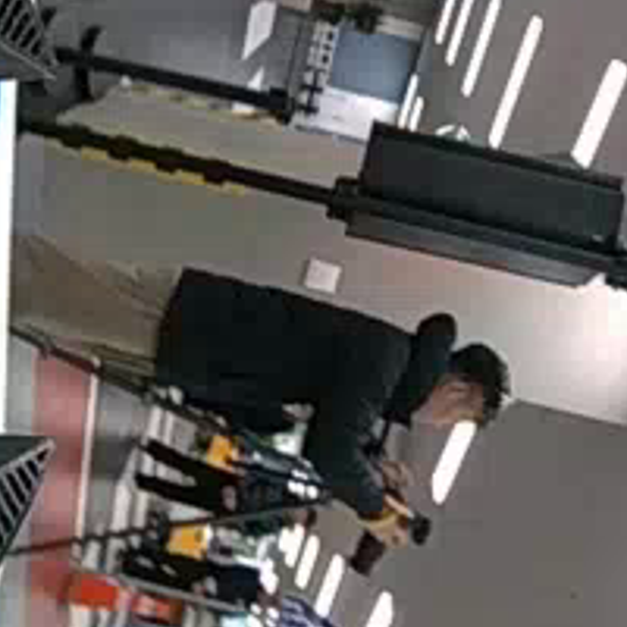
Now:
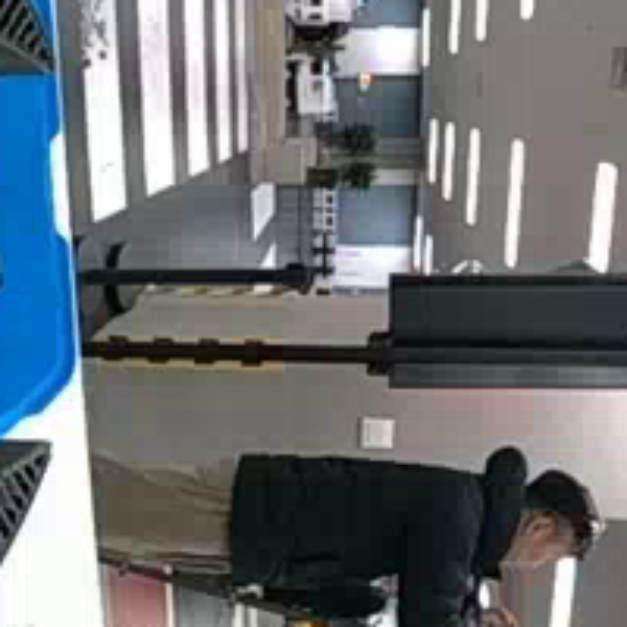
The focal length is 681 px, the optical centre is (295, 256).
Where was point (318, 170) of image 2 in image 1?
[325, 2]
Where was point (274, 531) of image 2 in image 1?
[202, 345]
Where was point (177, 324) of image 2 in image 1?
[144, 125]
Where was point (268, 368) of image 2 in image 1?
[228, 189]
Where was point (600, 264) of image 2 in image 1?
[584, 161]
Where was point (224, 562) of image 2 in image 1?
[149, 363]
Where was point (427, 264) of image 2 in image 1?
[413, 124]
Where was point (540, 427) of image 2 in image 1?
[480, 303]
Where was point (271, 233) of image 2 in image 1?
[261, 56]
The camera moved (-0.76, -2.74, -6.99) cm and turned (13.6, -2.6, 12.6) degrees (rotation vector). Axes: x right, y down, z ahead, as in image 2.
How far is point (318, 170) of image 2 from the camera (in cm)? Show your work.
Same point in image 1: (325, 2)
Lens distortion: small
With the camera's turn undone = (325, 2) rotated by (-13.6, 2.6, -12.6) degrees = (317, 169)
Shift in x = 317 - 318 = -1 px, too small to triangulate
Estimated depth ~ 760.8 cm
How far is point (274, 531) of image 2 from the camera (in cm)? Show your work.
Same point in image 1: (202, 345)
Lens distortion: small
With the camera's turn undone = (202, 345) rotated by (-13.6, 2.6, -12.6) degrees = (270, 532)
Shift in x = 270 - 274 = -4 px, too small to triangulate
Estimated depth ~ 162.0 cm
